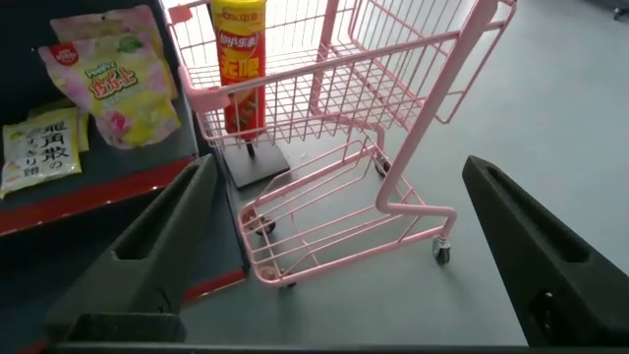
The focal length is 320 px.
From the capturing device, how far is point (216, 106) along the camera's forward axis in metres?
0.409

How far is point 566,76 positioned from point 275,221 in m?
1.739

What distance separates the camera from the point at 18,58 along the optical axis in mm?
660

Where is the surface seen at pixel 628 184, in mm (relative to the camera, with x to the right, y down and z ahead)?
(1253, 27, 1270)

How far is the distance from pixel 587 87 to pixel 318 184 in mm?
1538

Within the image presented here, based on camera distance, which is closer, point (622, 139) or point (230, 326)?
point (230, 326)

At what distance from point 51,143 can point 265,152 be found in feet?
2.552

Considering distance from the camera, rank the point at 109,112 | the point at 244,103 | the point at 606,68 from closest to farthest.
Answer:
the point at 244,103, the point at 109,112, the point at 606,68

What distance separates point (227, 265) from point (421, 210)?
54.3 cm

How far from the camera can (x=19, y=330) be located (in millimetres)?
821

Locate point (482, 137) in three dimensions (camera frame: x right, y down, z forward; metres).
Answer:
(0.757, -0.180, 1.430)

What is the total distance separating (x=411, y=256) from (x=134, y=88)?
920 millimetres

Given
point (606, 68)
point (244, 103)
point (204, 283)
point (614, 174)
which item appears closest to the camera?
point (244, 103)

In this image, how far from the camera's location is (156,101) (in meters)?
0.621

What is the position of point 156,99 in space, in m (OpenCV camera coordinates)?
(-0.300, -0.150, 0.619)

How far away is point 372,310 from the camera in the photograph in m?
0.960

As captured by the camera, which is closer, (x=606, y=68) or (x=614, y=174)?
(x=614, y=174)

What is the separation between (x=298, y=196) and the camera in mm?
1188

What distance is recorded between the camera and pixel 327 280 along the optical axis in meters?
1.016

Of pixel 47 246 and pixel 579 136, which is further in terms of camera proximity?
pixel 579 136

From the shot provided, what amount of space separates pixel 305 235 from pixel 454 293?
504 mm

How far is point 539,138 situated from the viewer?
1.426 m

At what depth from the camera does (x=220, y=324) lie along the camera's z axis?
923 mm
